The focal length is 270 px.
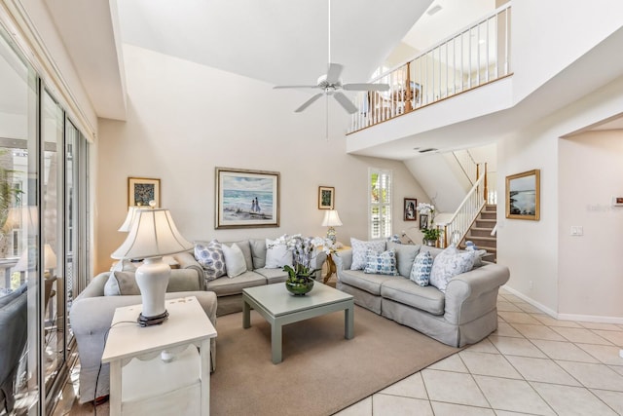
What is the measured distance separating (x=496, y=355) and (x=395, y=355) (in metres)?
0.93

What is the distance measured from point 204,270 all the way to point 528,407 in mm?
3306

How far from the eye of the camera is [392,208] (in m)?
6.64

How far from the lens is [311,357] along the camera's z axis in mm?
2463

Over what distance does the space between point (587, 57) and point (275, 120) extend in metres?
3.90

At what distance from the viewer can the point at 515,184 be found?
4.18 metres

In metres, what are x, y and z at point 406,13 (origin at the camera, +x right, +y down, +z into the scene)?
(1.54, -3.16, 4.46)

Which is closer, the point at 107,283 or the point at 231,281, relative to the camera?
the point at 107,283

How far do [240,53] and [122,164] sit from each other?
244cm

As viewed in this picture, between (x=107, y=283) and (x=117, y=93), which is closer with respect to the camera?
(x=107, y=283)

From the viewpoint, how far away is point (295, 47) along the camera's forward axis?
182 inches

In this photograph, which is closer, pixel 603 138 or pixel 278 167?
pixel 603 138

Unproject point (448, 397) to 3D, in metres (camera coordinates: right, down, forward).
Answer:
(0.98, 1.35, 1.97)

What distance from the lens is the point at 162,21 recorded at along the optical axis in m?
3.74

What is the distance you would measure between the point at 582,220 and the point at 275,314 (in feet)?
12.2

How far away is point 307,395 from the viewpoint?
6.48 ft

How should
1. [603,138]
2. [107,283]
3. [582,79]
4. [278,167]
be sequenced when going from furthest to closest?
[278,167]
[603,138]
[582,79]
[107,283]

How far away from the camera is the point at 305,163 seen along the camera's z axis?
5.20 meters

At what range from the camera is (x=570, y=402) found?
1.90 m

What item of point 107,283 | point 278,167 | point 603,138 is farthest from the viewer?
point 278,167

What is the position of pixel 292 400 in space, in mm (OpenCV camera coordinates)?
(-132, 1342, 1913)

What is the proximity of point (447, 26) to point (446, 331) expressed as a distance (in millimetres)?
7160

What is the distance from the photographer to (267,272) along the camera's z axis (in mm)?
3926
